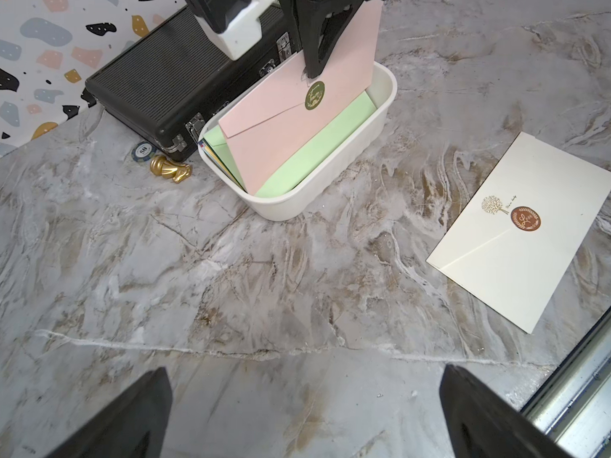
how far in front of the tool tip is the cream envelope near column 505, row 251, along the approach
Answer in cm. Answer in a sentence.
The axial distance from the jaws to the cream envelope near column 505, row 251 is 19.5 centimetres.
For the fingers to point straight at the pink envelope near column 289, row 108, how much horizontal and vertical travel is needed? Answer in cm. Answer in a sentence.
Lining up the fingers on the pink envelope near column 289, row 108 means moving them 1.6 centimetres left and 5.4 centimetres up.
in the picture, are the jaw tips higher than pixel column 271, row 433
Yes.
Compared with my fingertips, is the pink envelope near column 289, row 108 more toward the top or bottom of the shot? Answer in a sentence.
The pink envelope near column 289, row 108 is nearer the top of the shot than the fingertips.
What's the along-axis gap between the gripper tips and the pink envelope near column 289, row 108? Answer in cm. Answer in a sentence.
The fingertips would draw even with the pink envelope near column 289, row 108 after a forward move of 25.2 centimetres.
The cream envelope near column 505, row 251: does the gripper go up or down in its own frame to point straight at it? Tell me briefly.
The gripper should go down.
